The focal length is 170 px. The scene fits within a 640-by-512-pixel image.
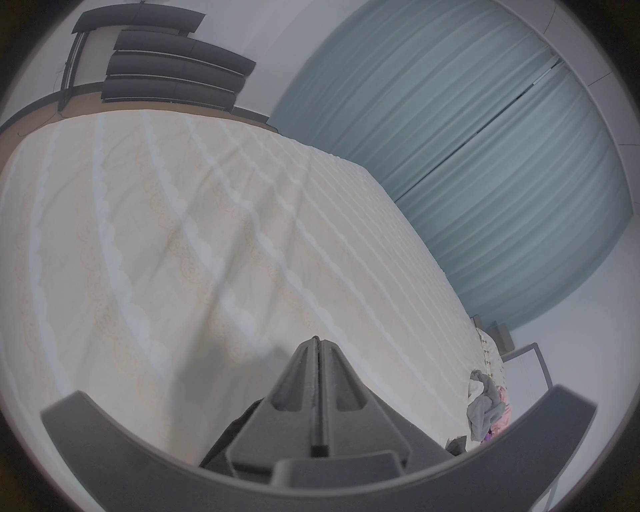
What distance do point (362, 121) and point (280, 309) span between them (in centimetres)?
163.0

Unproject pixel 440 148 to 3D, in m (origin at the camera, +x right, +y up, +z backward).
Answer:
(0.900, 0.796, -0.990)

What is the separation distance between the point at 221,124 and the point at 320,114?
1.554 metres

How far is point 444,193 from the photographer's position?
3.572 ft

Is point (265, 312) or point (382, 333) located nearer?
point (265, 312)

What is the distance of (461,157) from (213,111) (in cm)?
223.0

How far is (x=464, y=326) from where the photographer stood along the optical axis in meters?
0.714

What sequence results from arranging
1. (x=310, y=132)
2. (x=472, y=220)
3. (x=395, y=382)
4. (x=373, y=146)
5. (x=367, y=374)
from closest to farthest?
(x=367, y=374)
(x=395, y=382)
(x=472, y=220)
(x=373, y=146)
(x=310, y=132)

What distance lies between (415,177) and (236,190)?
137.5cm

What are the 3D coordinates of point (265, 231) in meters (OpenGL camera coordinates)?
(-0.066, 0.030, -0.207)

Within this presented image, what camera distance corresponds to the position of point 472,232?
106.0cm

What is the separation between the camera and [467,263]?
115.1cm

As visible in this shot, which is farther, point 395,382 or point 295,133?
point 295,133

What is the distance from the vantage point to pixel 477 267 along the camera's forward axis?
3.663 ft

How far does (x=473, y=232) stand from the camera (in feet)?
3.485

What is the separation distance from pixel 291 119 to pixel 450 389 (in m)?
2.282

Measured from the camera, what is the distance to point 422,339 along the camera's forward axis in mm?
323

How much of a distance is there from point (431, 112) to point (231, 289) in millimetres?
1640

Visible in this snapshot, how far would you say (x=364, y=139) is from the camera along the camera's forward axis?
1.253m

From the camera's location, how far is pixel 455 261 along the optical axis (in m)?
1.196

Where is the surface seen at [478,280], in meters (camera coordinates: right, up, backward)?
(1.355, -0.211, -1.141)

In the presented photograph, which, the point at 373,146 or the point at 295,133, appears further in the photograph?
the point at 295,133

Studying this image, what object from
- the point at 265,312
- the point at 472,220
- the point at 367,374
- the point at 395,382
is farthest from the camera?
the point at 472,220
